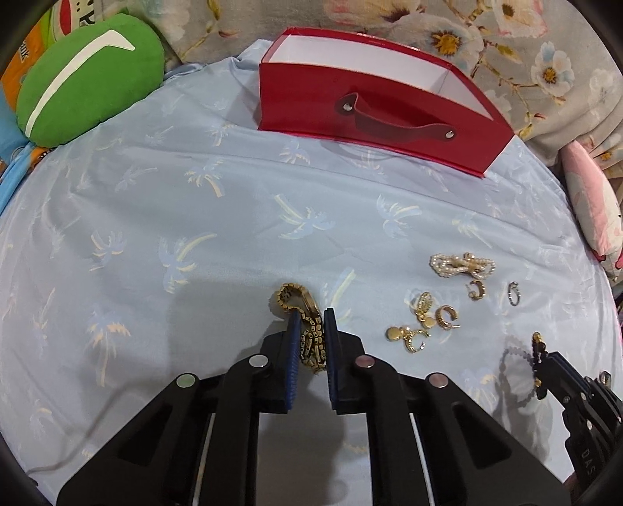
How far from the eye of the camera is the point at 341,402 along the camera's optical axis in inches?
2.54

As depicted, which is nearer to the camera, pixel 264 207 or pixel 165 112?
pixel 264 207

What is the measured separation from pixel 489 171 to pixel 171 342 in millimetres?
463

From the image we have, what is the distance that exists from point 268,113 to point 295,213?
140 millimetres

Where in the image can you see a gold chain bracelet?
(306, 331)

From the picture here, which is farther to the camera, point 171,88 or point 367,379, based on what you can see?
point 171,88

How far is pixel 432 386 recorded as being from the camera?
62 millimetres

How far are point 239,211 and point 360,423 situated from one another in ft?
0.557

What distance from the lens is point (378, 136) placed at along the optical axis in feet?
0.789

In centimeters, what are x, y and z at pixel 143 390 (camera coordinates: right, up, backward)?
(-9.9, -8.1, -9.7)

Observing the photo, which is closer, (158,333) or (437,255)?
(158,333)

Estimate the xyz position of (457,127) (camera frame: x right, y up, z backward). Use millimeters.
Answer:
(175, 150, -219)

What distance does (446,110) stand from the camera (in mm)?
202

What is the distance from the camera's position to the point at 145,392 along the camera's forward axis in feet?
0.318

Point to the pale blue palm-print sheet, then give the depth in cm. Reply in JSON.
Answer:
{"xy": [194, 241], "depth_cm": 15.9}

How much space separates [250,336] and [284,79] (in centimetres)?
23.2

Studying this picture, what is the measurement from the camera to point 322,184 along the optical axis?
208 millimetres

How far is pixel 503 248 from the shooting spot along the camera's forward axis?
0.206 m

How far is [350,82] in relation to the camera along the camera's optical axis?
0.636 feet
